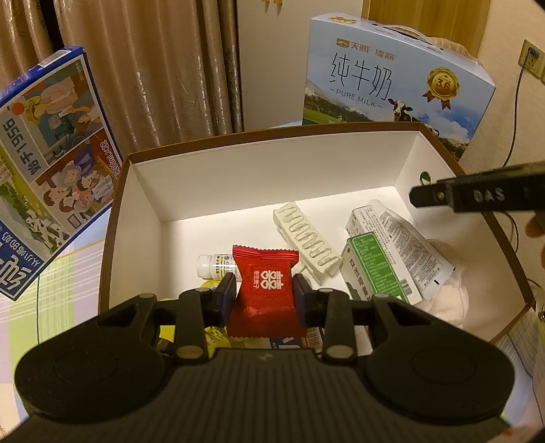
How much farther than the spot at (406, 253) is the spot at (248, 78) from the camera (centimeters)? 79 centimetres farther.
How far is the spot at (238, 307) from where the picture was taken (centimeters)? 14 centimetres, roughly.
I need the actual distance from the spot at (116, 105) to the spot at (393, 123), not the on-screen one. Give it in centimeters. That's roughly 123 centimetres.
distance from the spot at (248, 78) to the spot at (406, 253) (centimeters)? That's roughly 108 centimetres.
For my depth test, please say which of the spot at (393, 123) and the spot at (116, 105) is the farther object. That would be the spot at (116, 105).
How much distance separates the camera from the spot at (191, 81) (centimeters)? It's about 104 centimetres away.
